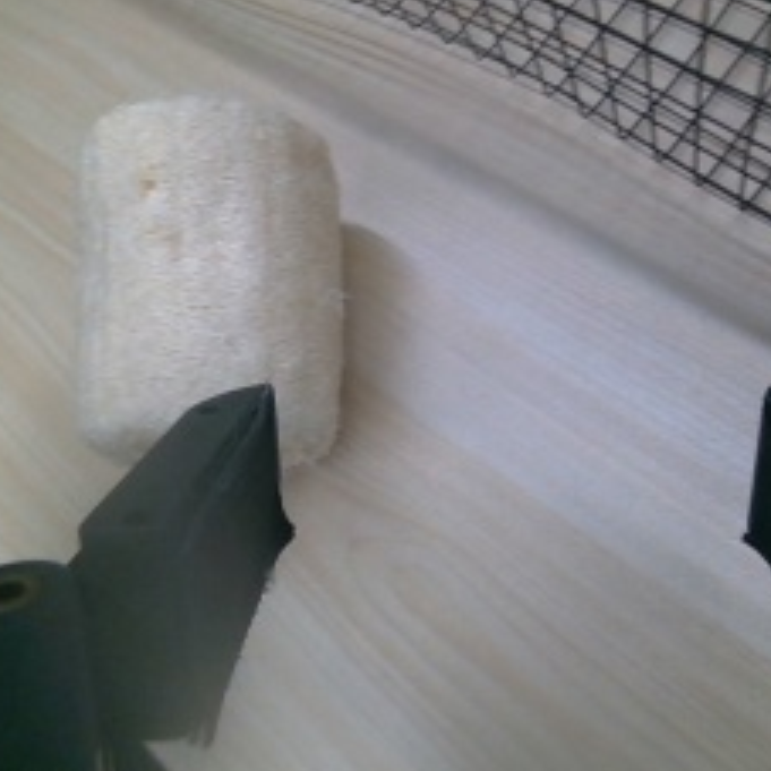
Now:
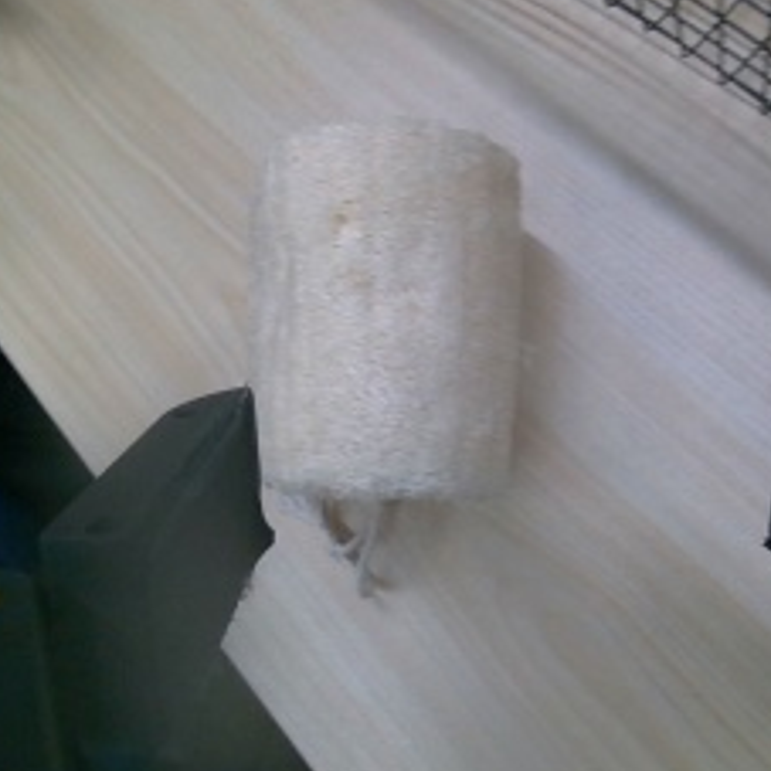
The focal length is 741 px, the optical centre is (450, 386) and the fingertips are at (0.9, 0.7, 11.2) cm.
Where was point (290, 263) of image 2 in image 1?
[104, 230]
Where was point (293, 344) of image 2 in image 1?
[108, 300]
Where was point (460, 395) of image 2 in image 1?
[266, 330]
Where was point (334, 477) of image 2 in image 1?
[147, 416]
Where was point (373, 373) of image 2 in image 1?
[180, 313]
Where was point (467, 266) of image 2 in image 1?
[270, 220]
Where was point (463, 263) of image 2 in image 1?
[266, 217]
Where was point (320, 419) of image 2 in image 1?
[133, 362]
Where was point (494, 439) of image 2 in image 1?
[306, 374]
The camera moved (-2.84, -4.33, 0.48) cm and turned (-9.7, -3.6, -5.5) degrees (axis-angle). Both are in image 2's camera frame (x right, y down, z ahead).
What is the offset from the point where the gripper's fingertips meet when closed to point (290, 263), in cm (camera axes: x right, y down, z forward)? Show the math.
In image 1: (104, 230)
Lens distortion: small
With the camera's turn undone = (104, 230) rotated by (9.7, 3.6, 5.5) degrees = (165, 67)
Parallax in y = 67 - 263 = -196 px
Pixels from centre = 67 - 386 = -319 px
Depth = (focal length * move down - pixels from centre * move ahead) / parallax = (741 * (-4.33) - (-319) * 0.48) / (-196) = (-3208.53 - (-153.12)) / (-196) = -3055.41 / (-196) = 15.6 cm
Right of the camera = (x - centre x) * depth / focal length = (290 - 450) * 15.6 / 741 = -3.4 cm
Down from the camera = (y - centre y) * depth / focal length = (263 - 386) * 15.6 / 741 = -2.6 cm
Offset = (right, down, depth) - fingertips = (-3.4, -2.6, 15.6) - (0.9, 0.7, 11.2) = (-4.3, -3.3, 4.4) cm
Between the fingers? no
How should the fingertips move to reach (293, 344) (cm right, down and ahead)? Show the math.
In image 1: (108, 300)
Lens distortion: small
With the camera's turn undone = (108, 300) rotated by (9.7, 3.6, 5.5) degrees = (167, 142)
Parallax in y = 142 - 344 = -202 px
Pixels from centre = 142 - 386 = -244 px
Depth = (focal length * move down - pixels from centre * move ahead) / parallax = (741 * (-4.33) - (-244) * 0.48) / (-202) = (-3208.53 - (-117.12)) / (-202) = -3091.41 / (-202) = 15.3 cm
Right of the camera = (x - centre x) * depth / focal length = (293 - 450) * 15.3 / 741 = -3.2 cm
Down from the camera = (y - centre y) * depth / focal length = (344 - 386) * 15.3 / 741 = -0.9 cm
Offset = (right, down, depth) - fingertips = (-3.2, -0.9, 15.3) - (0.9, 0.7, 11.2) = (-4.1, -1.6, 4.1) cm
Between the fingers? no
